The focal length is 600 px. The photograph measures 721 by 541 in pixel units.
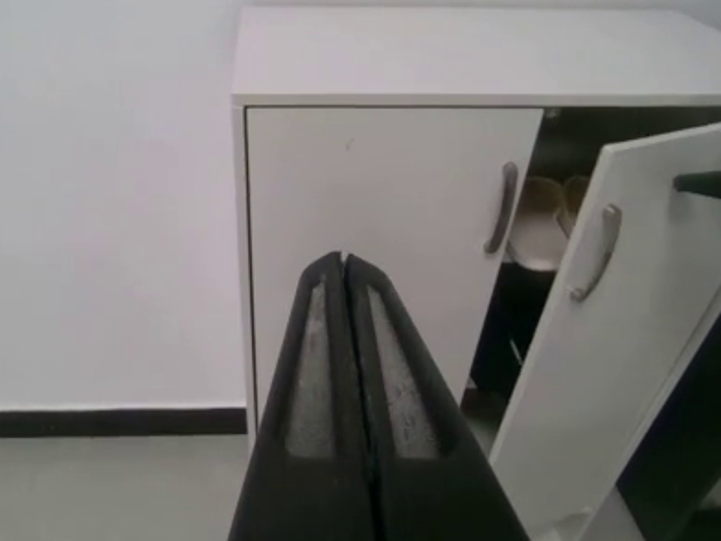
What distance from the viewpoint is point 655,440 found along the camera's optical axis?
3.282 feet

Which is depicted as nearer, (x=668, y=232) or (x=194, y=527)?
(x=668, y=232)

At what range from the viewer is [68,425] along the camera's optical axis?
3.464 ft

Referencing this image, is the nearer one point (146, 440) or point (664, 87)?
point (664, 87)

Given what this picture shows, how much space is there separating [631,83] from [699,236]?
16.8cm

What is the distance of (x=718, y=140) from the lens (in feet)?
1.754

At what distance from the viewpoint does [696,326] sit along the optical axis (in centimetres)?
71.0

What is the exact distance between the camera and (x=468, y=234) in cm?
58.5

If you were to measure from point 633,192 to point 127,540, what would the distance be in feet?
2.982

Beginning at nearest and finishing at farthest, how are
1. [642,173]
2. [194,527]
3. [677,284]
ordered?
1. [642,173]
2. [677,284]
3. [194,527]

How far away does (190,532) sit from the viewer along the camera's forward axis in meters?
0.978

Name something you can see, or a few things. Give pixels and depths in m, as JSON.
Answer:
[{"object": "cabinet", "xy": [480, 54], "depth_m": 0.579}]

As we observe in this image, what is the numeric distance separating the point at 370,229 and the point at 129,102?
38.6cm

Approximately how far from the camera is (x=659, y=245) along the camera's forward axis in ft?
1.920

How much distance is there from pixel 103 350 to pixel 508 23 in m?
0.772

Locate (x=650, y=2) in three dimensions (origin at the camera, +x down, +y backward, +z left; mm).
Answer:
(-317, -774, -340)

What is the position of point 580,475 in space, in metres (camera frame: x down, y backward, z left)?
(0.284, -0.853, -0.299)

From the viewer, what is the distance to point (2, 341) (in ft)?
3.049
